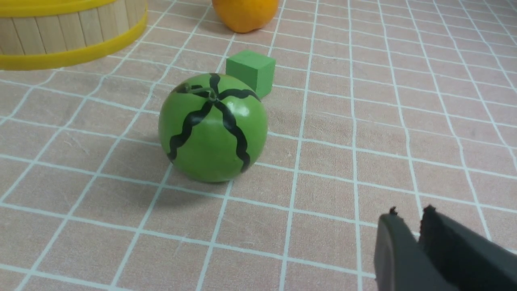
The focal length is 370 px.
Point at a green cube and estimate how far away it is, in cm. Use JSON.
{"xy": [250, 66], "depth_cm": 33.0}
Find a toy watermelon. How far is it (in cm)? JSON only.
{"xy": [212, 123], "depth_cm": 22.5}
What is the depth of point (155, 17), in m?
0.46
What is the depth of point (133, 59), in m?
0.39
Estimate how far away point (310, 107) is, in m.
0.36
